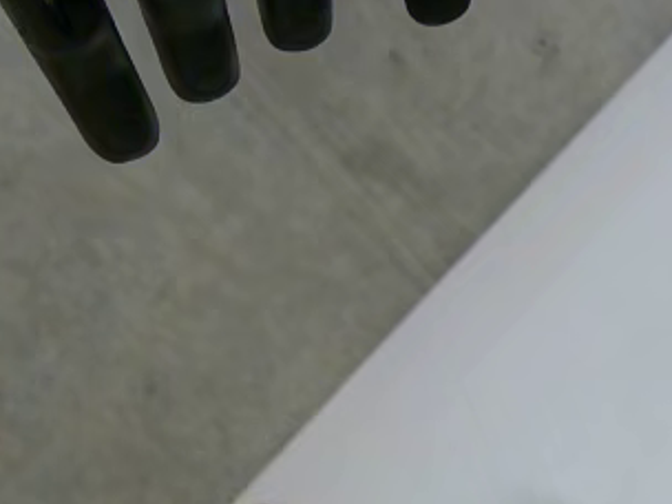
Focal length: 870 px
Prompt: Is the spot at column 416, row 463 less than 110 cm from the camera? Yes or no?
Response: Yes.

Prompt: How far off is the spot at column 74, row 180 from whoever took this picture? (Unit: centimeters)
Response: 62.3 cm.

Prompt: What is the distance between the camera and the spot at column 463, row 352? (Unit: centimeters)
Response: 54.2 cm.

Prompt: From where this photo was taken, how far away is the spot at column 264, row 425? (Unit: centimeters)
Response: 65.6 cm.

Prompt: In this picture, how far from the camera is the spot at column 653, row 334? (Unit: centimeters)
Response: 39.0 cm.

